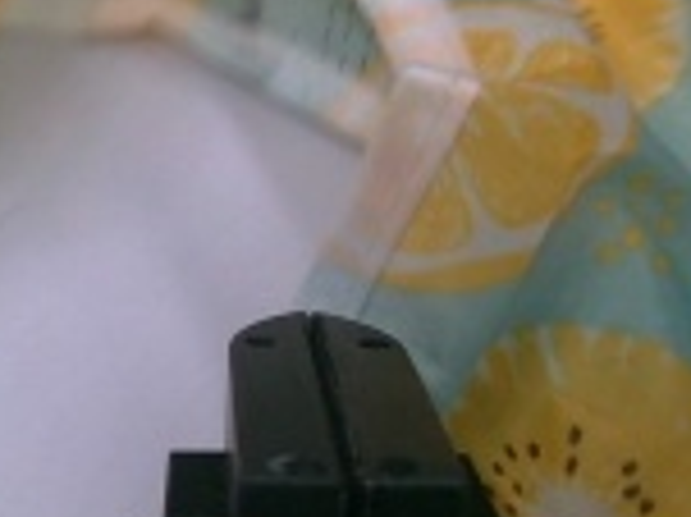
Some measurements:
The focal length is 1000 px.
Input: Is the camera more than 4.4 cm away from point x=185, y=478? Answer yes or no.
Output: Yes.
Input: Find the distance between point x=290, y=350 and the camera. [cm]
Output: It's roughly 10.6 cm from the lens.
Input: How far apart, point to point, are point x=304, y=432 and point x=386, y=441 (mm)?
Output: I get 7 mm.
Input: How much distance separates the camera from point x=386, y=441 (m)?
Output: Its depth is about 0.084 m.
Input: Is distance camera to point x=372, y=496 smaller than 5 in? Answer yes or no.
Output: Yes.
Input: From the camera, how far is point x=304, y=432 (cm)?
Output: Estimated at 8.6 cm.
